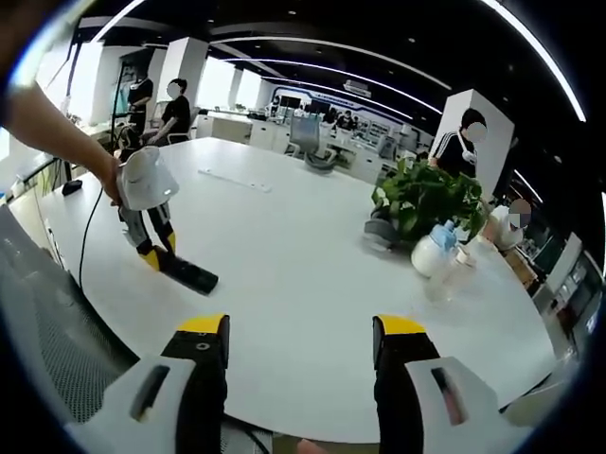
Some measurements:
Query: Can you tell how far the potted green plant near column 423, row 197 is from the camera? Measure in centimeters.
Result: Estimated at 44.7 centimeters.
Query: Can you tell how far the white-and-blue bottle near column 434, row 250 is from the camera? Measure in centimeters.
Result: Estimated at 42.2 centimeters.
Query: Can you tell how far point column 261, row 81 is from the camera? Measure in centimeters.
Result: Estimated at 477.0 centimeters.
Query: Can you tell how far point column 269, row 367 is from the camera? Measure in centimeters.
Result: Estimated at 20.8 centimeters.
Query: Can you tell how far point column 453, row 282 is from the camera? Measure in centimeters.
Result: Estimated at 33.4 centimeters.
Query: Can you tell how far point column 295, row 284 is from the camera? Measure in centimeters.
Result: Estimated at 34.9 centimeters.
